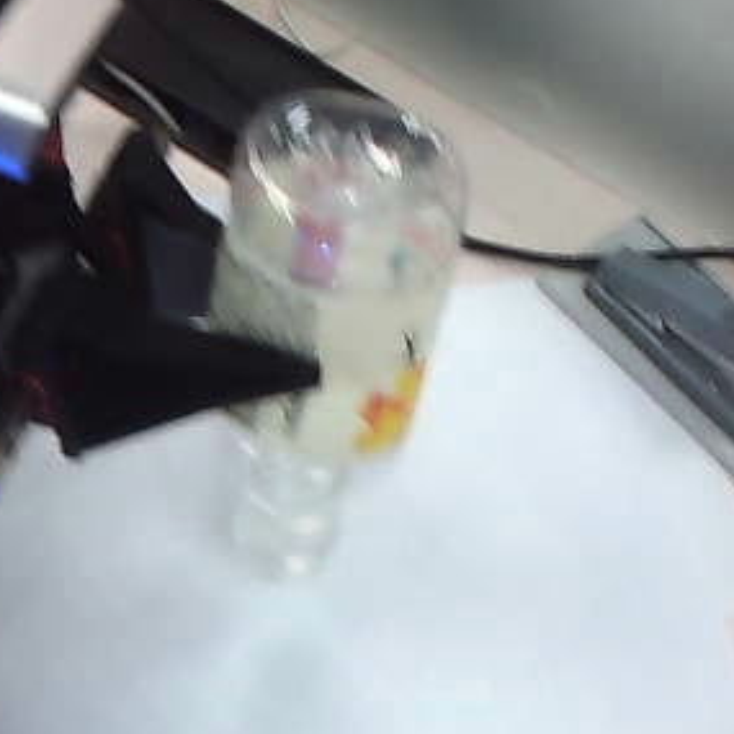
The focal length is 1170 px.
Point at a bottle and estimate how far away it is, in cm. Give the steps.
Position in the image: (320, 307)
Endpoints: (208, 316), (432, 353)
Size in pixels = √((432 - 208)² + (353 - 316)²) = 227 px
True size ≈ 7.1 cm
Depth = focal length × true size / size in pixels = 1170 × 7.1 / 227 = 36.6 cm
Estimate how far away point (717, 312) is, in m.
0.592
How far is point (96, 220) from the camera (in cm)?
39.0
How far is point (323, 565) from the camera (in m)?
0.530
